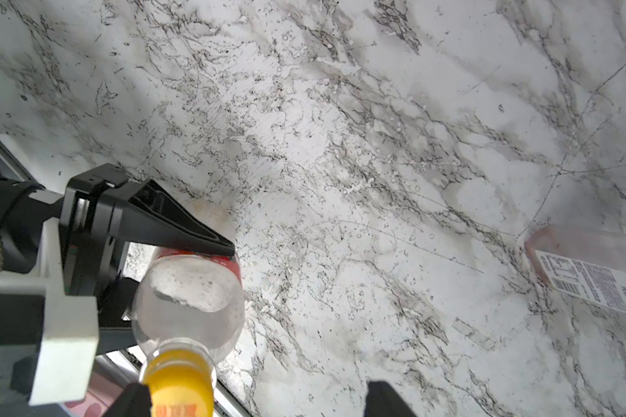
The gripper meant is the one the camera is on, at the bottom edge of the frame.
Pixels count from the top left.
Question: How far would the fingers have to move in a straight line to touch the bottle at x=192, y=287?
Answer: 11.6 cm.

Question: The orange-yellow cap sits on which side of the fingers, left or right?
Answer: Left.

Question: What distance along the pointing axis separates the jaws from the orange-yellow cap?
Answer: 3.5 cm.

